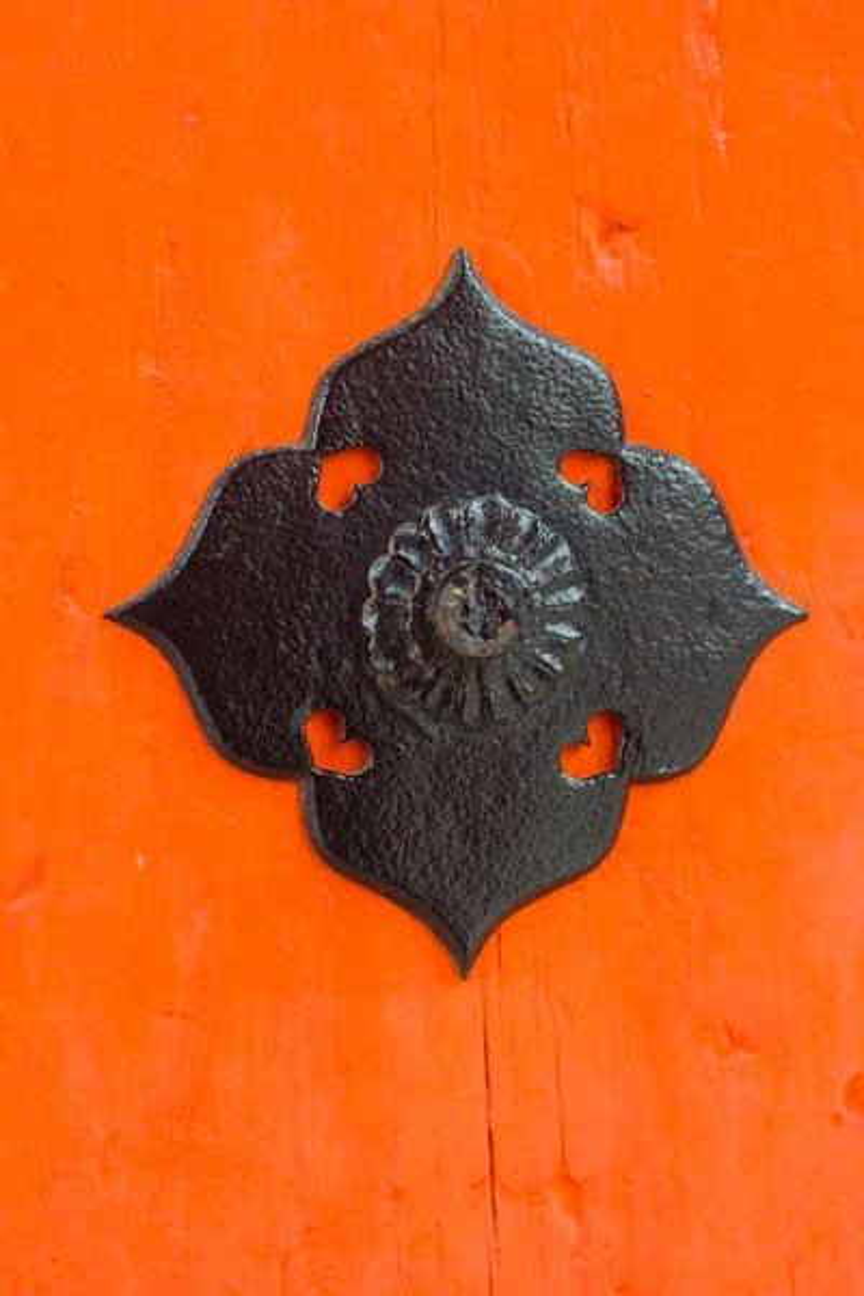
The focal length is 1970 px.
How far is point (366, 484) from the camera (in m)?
0.489
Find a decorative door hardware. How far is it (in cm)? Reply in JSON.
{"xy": [465, 616], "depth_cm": 47.7}
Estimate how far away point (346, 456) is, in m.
0.494
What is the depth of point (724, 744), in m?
0.507
